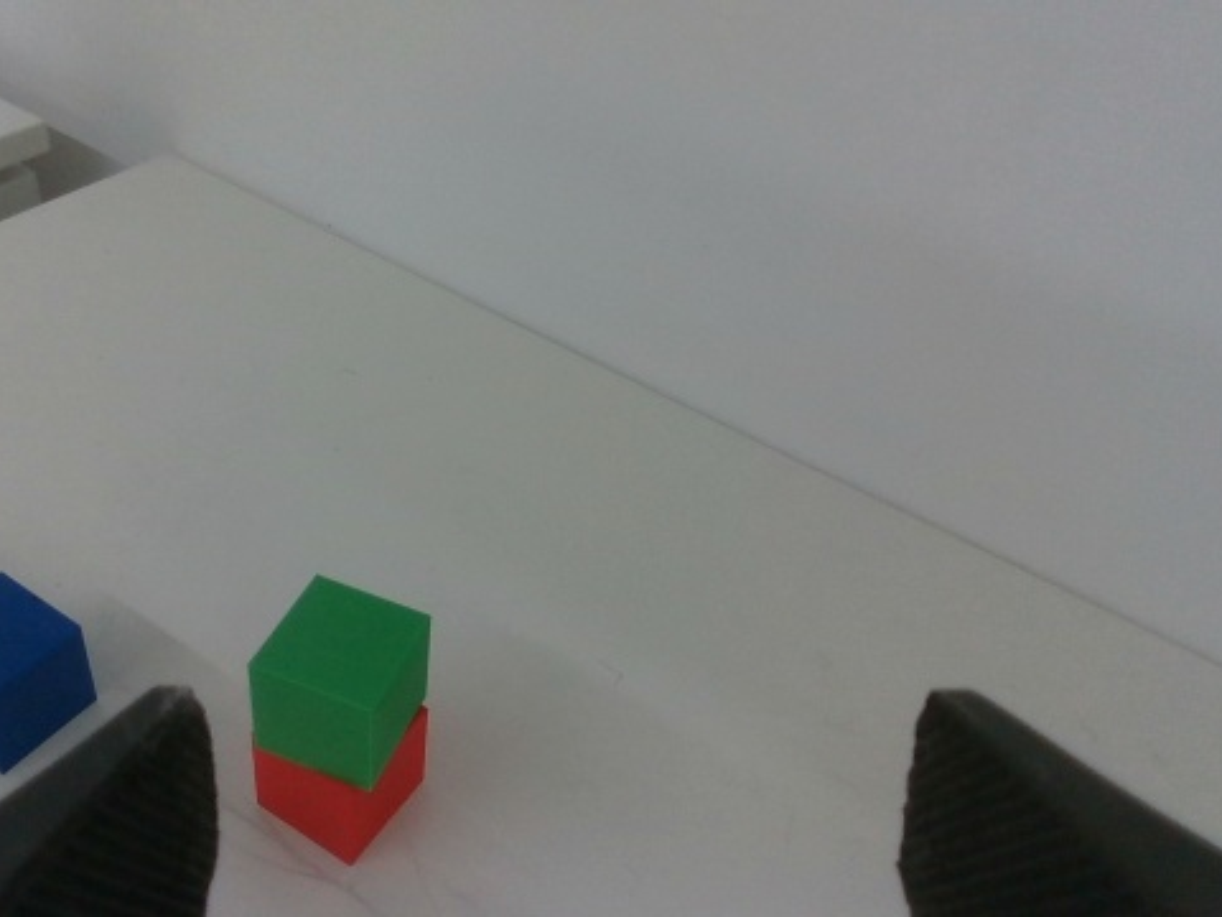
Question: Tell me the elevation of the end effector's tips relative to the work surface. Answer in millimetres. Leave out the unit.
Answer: 340

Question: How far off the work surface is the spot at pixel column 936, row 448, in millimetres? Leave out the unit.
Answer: 43

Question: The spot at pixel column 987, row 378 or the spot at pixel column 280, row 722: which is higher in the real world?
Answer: spot at pixel column 987, row 378

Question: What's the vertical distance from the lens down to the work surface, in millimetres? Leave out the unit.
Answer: 443

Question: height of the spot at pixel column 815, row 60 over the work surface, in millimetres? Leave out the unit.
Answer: 219

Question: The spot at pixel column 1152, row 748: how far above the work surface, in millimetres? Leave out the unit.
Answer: 0

